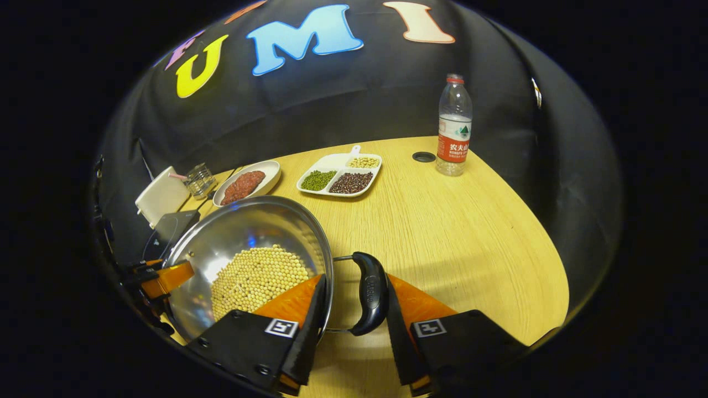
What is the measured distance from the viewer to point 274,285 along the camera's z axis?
0.589 ft

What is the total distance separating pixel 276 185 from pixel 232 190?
0.435 ft

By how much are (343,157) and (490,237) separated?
14.43 inches

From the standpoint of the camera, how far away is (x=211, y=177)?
48.3 cm

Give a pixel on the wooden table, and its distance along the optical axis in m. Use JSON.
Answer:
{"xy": [459, 231], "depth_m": 0.214}

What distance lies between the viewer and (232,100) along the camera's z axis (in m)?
0.41

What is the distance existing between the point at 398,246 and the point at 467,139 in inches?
9.70

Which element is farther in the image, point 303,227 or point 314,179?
point 314,179

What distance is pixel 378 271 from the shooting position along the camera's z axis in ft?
0.39

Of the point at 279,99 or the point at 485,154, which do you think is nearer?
the point at 279,99

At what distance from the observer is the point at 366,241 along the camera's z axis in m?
0.23

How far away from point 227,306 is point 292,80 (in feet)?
2.06

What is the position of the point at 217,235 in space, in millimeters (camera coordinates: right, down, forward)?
(-219, 57, 216)

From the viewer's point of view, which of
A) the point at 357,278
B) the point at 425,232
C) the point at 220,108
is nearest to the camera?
the point at 357,278

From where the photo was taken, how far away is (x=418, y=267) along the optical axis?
188 mm

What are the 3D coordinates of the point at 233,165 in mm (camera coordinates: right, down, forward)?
(-523, -183, 616)

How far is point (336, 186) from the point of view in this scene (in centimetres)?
33.2

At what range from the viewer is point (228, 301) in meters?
0.16
